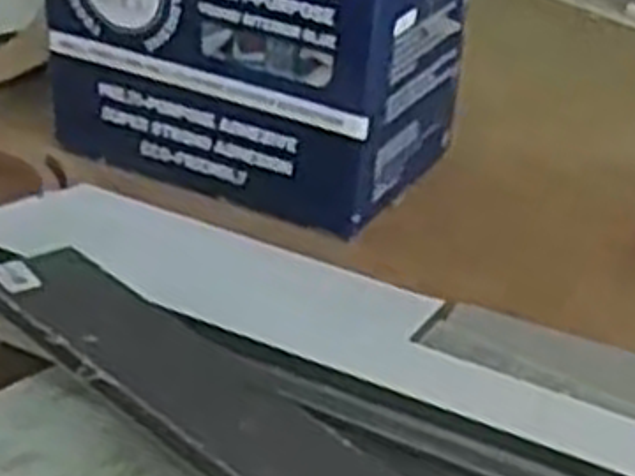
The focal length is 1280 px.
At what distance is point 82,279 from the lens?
823 mm

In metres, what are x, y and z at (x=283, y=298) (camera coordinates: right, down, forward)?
(-0.023, 0.041, 0.861)

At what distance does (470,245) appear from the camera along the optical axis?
1.058 meters

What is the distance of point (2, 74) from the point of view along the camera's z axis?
125.5 cm

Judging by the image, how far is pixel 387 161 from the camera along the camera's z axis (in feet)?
3.475

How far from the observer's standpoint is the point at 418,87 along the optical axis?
3.484 ft

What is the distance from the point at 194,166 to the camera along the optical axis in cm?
109.0

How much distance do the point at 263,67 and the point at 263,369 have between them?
0.316 meters

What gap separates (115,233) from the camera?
35.44 inches

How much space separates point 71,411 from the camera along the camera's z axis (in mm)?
759

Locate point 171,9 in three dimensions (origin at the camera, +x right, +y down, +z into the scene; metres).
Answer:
(-0.116, -0.182, 1.034)

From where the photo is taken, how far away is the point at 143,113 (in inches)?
42.92

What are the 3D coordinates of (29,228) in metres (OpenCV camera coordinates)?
(-0.199, -0.006, 0.892)
